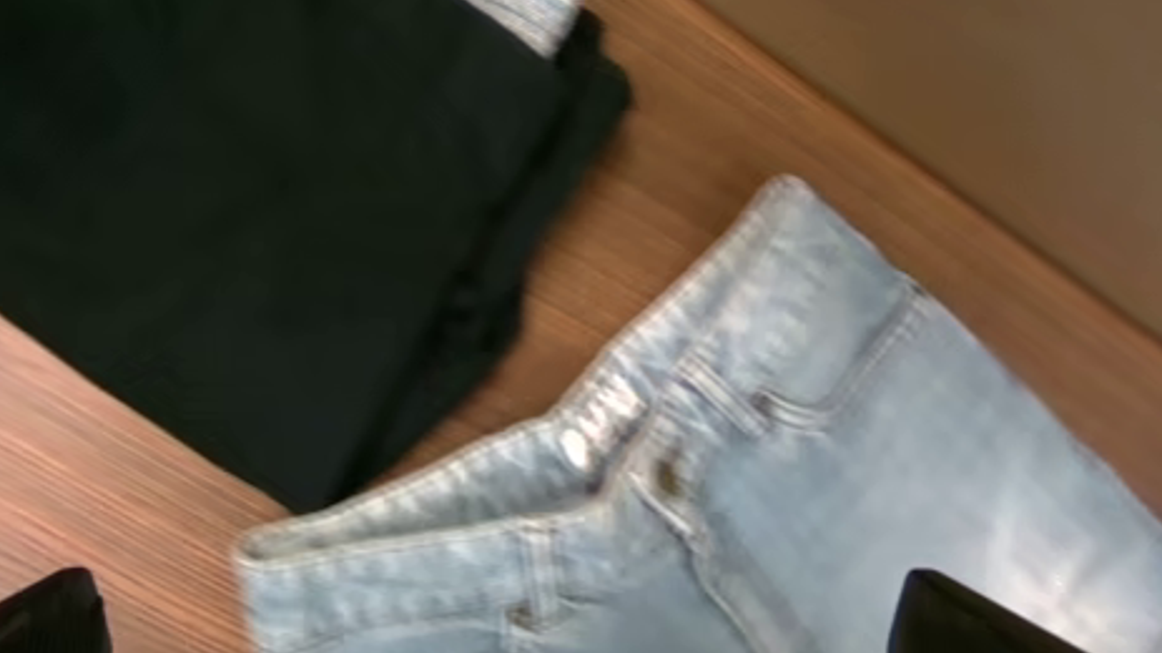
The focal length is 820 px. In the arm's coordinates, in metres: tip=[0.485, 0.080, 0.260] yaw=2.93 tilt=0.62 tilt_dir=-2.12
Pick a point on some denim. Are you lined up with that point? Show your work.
Denim: pixel (596, 601)
Spot straight below the gripper: (362, 478)
Gap right in the picture ≈ 0.094 m
Gap up in the picture ≈ -0.049 m
Picture right, in the arm's axes = (cos(yaw), sin(yaw)) = (cos(2.93), sin(2.93)) = (-0.978, 0.210)
Picture up, in the arm's axes = (-sin(yaw), cos(yaw)) = (-0.210, -0.978)
Move = gap right × picture right + gap up × picture up = 0.094 × (-0.978, 0.210) + (-0.049) × (-0.210, -0.978) = (-0.082, 0.068) m
Goal = tip + move = (0.485, 0.080) + (-0.082, 0.068) = (0.403, 0.148) m
Length of the move = √((-0.082)² + 0.068²) = 0.107 m
Lined up (within 0.02 m)? 0.107 ≥ 0.02, so no
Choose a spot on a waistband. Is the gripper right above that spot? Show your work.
Waistband: pixel (530, 523)
Spot straight below the gripper: (362, 478)
Gap right in the picture ≈ 0.063 m
Gap up in the picture ≈ -0.015 m
Picture right, in the arm's axes = (cos(yaw), sin(yaw)) = (cos(2.93), sin(2.93)) = (-0.978, 0.210)
Picture up, in the arm's axes = (-sin(yaw), cos(yaw)) = (-0.210, -0.978)
Move = gap right × picture right + gap up × picture up = 0.063 × (-0.978, 0.210) + (-0.015) × (-0.210, -0.978) = (-0.058, 0.028) m
Goal = tip + move = (0.485, 0.080) + (-0.058, 0.028) = (0.427, 0.108) m
Length of the move = √((-0.058)² + 0.028²) = 0.064 m
Lined up (within 0.02 m)? 0.064 ≥ 0.02, so no
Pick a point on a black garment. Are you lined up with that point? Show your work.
Black garment: pixel (139, 79)
Spot straight below the gripper: (362, 478)
Gap right in the picture ≈ -0.094 m
Gap up in the picture ≈ 0.158 m
Picture right, in the arm's axes = (cos(yaw), sin(yaw)) = (cos(2.93), sin(2.93)) = (-0.978, 0.210)
Picture up, in the arm's axes = (-sin(yaw), cos(yaw)) = (-0.210, -0.978)
Move = gap right × picture right + gap up × picture up = -0.094 × (-0.978, 0.210) + 0.158 × (-0.210, -0.978) = (0.059, -0.174) m
Goal = tip + move = (0.485, 0.080) + (0.059, -0.174) = (0.544, -0.094) m
Length of the move = √(0.059² + (-0.174)²) = 0.184 m
Lined up (within 0.02 m)? 0.184 ≥ 0.02, so no
